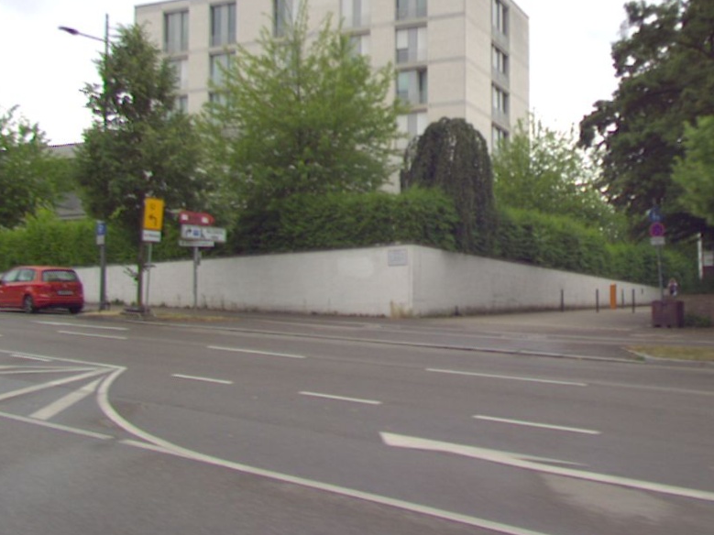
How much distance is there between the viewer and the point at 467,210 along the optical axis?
32.1 m

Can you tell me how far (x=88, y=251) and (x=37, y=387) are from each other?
1144 inches

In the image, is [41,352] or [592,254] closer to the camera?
[41,352]

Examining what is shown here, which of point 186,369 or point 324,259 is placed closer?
point 186,369

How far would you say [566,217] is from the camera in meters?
51.7

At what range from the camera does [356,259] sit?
30650 mm

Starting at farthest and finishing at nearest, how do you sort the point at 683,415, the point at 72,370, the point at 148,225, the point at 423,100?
the point at 423,100, the point at 148,225, the point at 72,370, the point at 683,415

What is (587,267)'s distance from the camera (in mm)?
45601

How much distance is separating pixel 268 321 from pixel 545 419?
21866 mm

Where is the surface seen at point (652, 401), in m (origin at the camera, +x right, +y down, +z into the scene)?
(3.72, 1.65, 11.18)

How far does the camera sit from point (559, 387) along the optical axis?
42.0 ft

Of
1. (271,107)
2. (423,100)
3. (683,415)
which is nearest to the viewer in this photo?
(683,415)

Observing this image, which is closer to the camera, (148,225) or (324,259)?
(148,225)

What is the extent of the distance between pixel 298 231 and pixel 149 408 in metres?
21.8

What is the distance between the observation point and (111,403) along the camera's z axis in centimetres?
1156

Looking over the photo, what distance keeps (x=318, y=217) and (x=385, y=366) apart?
16074mm

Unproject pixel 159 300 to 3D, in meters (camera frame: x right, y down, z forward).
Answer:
(-7.83, 1.30, 37.64)

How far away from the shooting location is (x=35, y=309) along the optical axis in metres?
30.9

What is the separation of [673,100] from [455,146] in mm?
7710

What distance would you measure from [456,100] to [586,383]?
60.5 meters

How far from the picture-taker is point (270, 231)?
110 feet

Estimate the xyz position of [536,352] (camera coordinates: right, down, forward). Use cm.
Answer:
(370, 169, 1853)

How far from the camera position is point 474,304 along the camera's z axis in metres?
33.0
